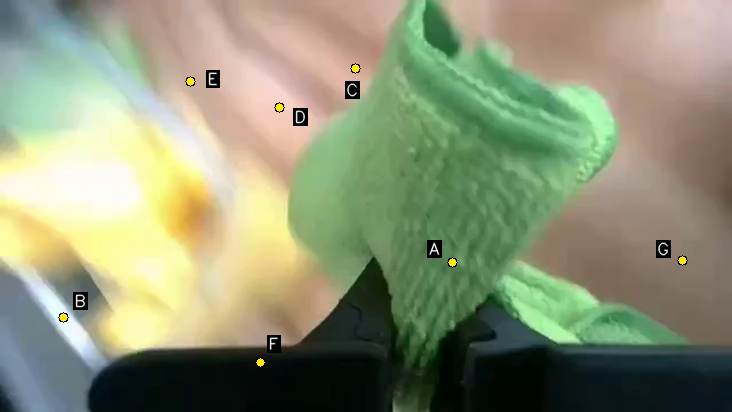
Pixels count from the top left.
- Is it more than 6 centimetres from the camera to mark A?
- yes
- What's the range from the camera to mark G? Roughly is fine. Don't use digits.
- twenty-four centimetres
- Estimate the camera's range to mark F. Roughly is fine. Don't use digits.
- four centimetres
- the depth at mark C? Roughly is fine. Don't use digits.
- thirty-four centimetres
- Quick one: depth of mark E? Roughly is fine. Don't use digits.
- forty-two centimetres
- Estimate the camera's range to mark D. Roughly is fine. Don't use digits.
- thirty-seven centimetres
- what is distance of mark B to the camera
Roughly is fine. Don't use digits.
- twenty-six centimetres
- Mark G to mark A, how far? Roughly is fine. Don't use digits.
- twenty-five centimetres
